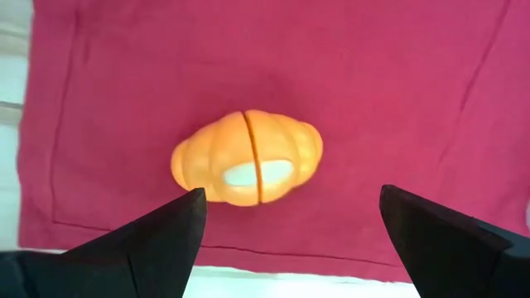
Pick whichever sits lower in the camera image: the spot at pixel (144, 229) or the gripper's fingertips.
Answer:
the spot at pixel (144, 229)
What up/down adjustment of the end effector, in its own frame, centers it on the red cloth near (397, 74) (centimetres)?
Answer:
4.4 centimeters up
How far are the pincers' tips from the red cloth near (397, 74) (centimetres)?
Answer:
10.1 centimeters
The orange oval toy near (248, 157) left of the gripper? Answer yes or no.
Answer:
yes
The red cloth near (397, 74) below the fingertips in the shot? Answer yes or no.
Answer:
no
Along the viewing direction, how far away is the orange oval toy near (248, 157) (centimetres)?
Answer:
11.2 centimeters
